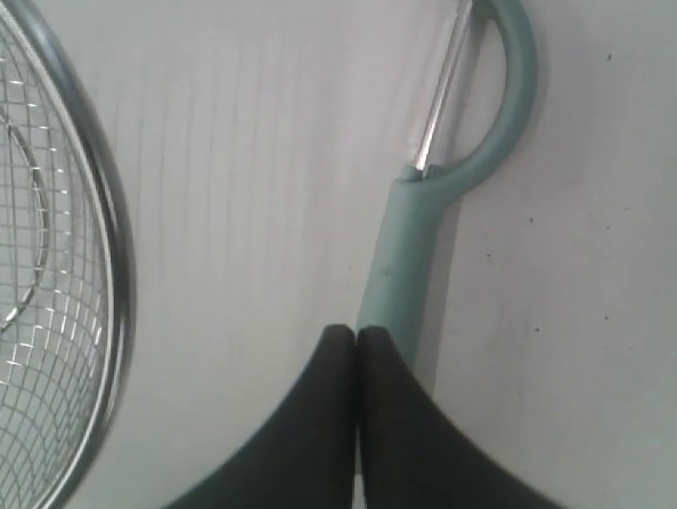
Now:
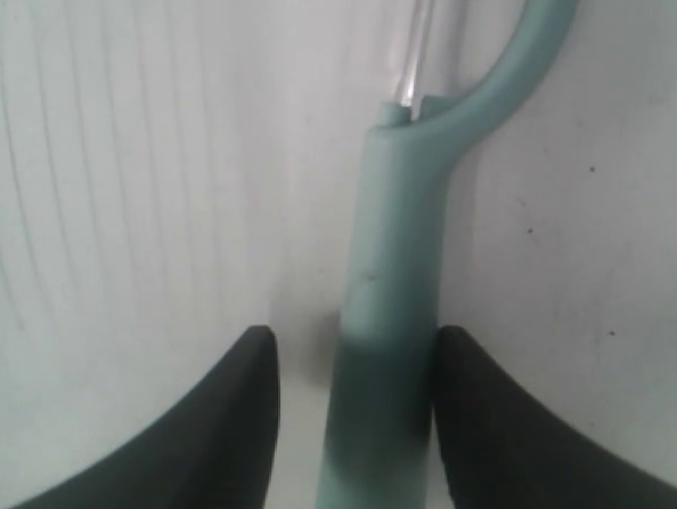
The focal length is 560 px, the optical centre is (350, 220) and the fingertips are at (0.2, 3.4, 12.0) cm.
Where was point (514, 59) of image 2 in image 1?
[488, 148]
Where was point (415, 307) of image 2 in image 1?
[411, 300]
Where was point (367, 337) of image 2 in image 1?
[379, 316]
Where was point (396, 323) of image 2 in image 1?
[397, 310]
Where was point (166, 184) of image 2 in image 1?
[259, 200]
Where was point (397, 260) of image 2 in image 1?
[402, 268]
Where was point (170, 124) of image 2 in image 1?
[267, 162]
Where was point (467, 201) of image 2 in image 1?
[451, 233]
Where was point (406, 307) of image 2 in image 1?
[405, 301]
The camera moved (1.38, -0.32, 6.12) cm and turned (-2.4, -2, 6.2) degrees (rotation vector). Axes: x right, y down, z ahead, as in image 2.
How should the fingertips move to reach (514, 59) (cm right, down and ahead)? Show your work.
Same point in image 1: (488, 148)
Lens distortion: small
With the camera's turn undone = (488, 148) rotated by (2.4, 2, -6.2) degrees = (500, 107)
Shift in y = 107 − 59 = 48 px
Pixels from centre = 107 − 220 = -113 px
Depth = (focal length × move down − pixels from centre × move ahead) / shift = (560 × (-0.32) − (-113) × 6.12) / 48 = (-179.2 − (-691.56)) / 48 = 512.36 / 48 = 10.7 cm
Right of the camera = (x − centre x) × depth / focal length = (514 − 350) × 10.7 / 560 = 3.1 cm
Down from the camera = (y − centre y) × depth / focal length = (59 − 220) × 10.7 / 560 = -3.1 cm
Offset = (right, down, depth) − fingertips = (3.1, -3.1, 10.7) − (0.2, 3.4, 12.0) = (2.9, -6.5, -1.3) cm
If I closed now, would that point be between the fingertips? no
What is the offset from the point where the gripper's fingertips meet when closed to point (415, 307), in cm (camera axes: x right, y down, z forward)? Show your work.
Same point in image 1: (411, 300)
Lens distortion: small
With the camera's turn undone = (411, 300) rotated by (2.4, 2, -6.2) degrees = (438, 268)
Shift in y = 268 − 307 = -39 px
Pixels from centre = 268 − 220 = 48 px
Depth = (focal length × move down − pixels from centre × move ahead) / shift = (560 × (-0.32) − 48 × 6.12) / (-39) = (-179.2 − 293.76) / (-39) = -472.96 / (-39) = 12.1 cm
Right of the camera = (x − centre x) × depth / focal length = (415 − 350) × 12.1 / 560 = 1.4 cm
Down from the camera = (y − centre y) × depth / focal length = (307 − 220) × 12.1 / 560 = 1.9 cm
Offset = (right, down, depth) − fingertips = (1.4, 1.9, 12.1) − (0.2, 3.4, 12.0) = (1.2, -1.5, 0.1) cm
If I closed now, would that point be between the fingertips? maybe
